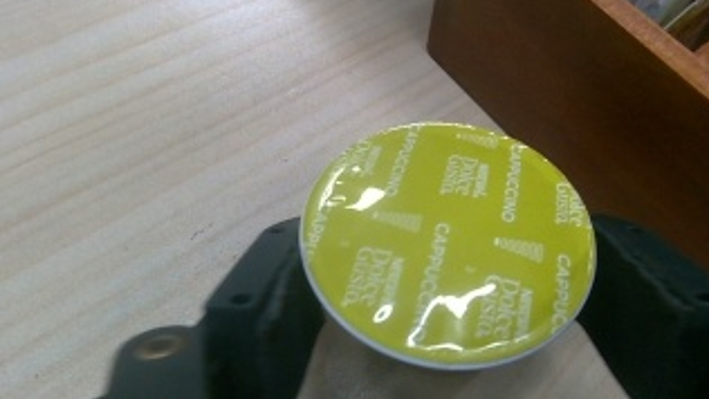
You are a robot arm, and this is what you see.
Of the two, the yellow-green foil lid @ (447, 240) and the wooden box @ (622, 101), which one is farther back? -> The wooden box
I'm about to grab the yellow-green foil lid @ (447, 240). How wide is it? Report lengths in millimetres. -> 47 millimetres
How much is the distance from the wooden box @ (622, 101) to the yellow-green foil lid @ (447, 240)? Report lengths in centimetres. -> 5.6 centimetres
